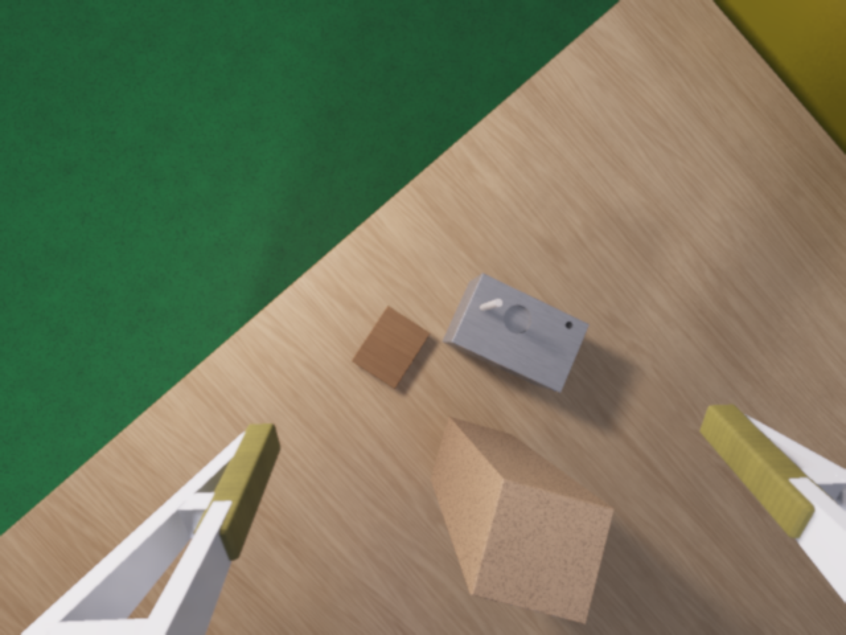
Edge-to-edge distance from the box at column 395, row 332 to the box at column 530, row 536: 6.3 centimeters
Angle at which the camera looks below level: 84°
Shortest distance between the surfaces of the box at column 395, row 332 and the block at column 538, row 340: 1.6 centimeters
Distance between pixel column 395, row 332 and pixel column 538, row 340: 13.7 centimeters
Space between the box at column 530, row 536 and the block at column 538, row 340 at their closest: 5.6 centimeters
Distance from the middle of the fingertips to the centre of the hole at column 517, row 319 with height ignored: 10.5 centimeters
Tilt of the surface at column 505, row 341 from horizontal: 0°
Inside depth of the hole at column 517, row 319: 0.7 centimeters
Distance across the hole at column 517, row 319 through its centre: 2.6 centimeters
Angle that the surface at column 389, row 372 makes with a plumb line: 90°
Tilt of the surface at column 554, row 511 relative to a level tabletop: 0°
